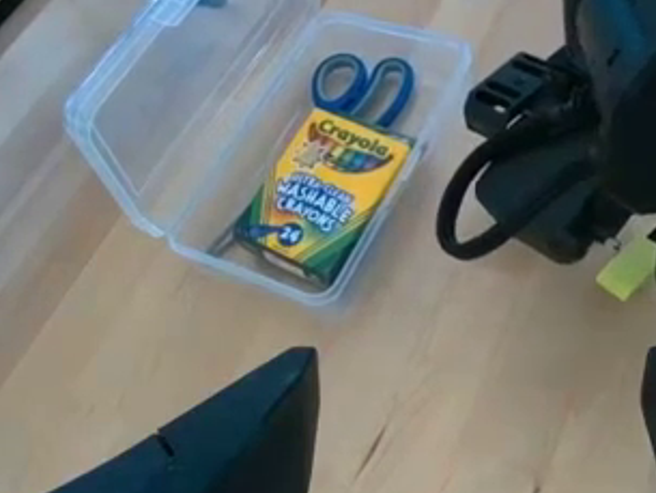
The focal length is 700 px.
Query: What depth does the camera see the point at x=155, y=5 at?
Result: 37.0 cm.
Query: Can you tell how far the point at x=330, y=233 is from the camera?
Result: 42.6 cm.
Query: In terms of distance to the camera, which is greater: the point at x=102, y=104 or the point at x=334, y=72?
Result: The point at x=334, y=72.
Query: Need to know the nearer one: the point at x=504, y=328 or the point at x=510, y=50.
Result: The point at x=504, y=328.
